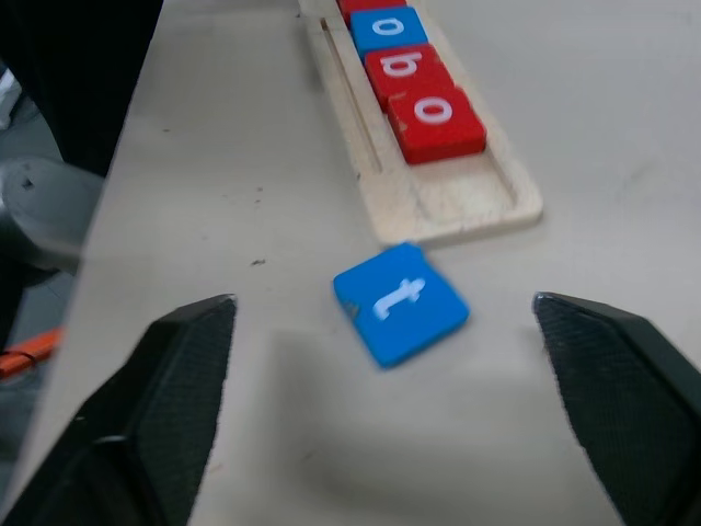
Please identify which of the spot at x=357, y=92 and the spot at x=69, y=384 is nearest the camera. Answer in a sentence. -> In the depth comparison of the spot at x=357, y=92 and the spot at x=69, y=384, the closer one is the spot at x=69, y=384.
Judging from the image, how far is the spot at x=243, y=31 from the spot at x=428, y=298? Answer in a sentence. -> Taking depth into account, the spot at x=243, y=31 and the spot at x=428, y=298 are 6.7 inches apart.
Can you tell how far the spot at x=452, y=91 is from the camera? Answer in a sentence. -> Relative to the camera, the spot at x=452, y=91 sits at a depth of 6.7 inches.
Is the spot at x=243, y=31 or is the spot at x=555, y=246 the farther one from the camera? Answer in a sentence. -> Comparing how far the spot at x=243, y=31 and the spot at x=555, y=246 are from the camera, the farther is the spot at x=243, y=31.
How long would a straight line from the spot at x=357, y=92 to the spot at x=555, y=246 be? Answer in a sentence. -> The actual distance between the spot at x=357, y=92 and the spot at x=555, y=246 is close to 3.9 inches.
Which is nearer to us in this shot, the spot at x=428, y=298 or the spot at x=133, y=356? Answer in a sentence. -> Looking at the spot at x=428, y=298 and the spot at x=133, y=356, what sits nearer the lens is the spot at x=133, y=356.
